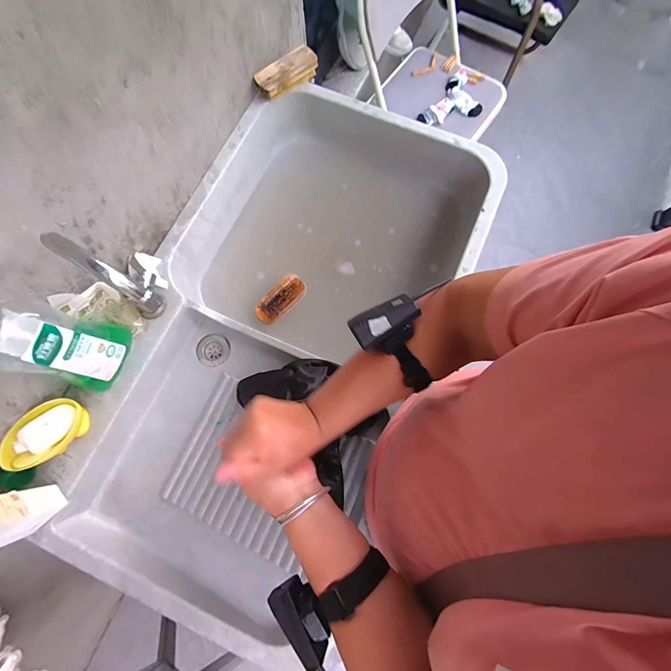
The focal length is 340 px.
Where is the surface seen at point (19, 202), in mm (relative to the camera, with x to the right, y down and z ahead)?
(-364, -153, 387)

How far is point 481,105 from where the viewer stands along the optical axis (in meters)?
0.973

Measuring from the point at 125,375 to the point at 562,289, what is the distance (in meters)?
0.624

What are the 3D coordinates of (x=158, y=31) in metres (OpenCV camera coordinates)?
(-0.236, -0.407, 0.448)

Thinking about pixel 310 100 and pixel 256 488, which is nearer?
pixel 256 488

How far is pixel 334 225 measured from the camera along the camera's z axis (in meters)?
0.766

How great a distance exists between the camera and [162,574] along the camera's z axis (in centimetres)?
53.1

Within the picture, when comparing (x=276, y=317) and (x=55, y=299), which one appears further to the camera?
(x=276, y=317)

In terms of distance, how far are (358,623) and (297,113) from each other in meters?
0.840

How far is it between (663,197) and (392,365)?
143.4 cm

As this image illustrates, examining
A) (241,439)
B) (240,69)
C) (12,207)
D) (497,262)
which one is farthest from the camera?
(497,262)

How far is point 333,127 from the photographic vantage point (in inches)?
28.33

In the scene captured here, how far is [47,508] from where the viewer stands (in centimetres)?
50.0

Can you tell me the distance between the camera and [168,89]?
0.500 metres

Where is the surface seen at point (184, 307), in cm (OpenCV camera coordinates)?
(-27.8, -5.1, 61.7)

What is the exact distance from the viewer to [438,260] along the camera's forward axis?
2.443ft

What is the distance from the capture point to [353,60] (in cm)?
105.5

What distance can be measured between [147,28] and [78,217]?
0.853 feet

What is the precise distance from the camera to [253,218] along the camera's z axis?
0.766 m

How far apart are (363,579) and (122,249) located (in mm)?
583

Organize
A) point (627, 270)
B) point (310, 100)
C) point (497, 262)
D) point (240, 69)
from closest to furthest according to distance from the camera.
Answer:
1. point (627, 270)
2. point (240, 69)
3. point (310, 100)
4. point (497, 262)

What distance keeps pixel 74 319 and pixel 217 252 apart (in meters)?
0.322

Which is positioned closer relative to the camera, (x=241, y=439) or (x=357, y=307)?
(x=241, y=439)
